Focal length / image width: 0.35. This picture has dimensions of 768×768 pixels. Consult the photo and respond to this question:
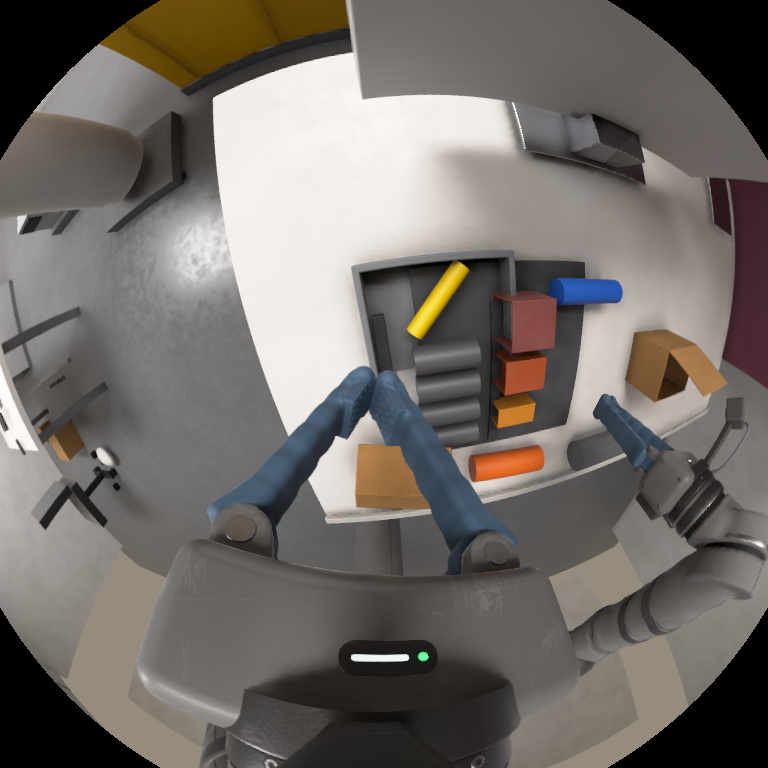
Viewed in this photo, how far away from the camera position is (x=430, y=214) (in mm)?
269

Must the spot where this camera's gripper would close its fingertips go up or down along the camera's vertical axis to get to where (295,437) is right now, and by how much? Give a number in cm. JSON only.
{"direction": "down", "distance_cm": 1.8}

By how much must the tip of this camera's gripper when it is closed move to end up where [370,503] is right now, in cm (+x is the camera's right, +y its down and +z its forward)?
(-1.2, 17.1, 18.7)

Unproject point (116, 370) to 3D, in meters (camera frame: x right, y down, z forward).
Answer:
(-1.769, -0.089, 1.137)

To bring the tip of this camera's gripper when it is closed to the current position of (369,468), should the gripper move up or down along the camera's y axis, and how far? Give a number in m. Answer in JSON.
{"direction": "down", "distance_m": 0.105}

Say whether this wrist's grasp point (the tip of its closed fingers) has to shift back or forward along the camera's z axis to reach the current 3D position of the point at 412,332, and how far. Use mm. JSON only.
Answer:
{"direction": "forward", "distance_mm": 128}

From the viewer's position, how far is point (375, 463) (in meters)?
0.338

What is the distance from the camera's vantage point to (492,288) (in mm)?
300

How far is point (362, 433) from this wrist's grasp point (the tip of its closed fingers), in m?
0.244

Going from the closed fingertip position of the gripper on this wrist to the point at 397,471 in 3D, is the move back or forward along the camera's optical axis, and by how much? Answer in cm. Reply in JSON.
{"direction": "forward", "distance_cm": 15.7}

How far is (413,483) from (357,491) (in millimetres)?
72

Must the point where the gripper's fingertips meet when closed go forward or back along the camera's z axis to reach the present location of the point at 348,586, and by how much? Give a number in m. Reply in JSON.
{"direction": "back", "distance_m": 0.132}

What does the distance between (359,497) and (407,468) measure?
0.243 feet

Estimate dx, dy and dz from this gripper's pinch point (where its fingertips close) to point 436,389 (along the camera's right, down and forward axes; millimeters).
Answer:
(72, 3, 147)

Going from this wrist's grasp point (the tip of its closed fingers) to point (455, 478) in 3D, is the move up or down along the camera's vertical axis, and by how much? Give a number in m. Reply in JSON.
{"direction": "down", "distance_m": 0.035}

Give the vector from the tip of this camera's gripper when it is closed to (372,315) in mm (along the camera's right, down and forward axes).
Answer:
(-6, -86, 140)

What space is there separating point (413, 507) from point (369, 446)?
134 mm

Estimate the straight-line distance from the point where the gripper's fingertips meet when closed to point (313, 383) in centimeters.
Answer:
21.1

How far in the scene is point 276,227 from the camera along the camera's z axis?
10.63 inches

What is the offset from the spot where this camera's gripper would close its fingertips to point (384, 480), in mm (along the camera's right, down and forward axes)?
(8, 119, 148)
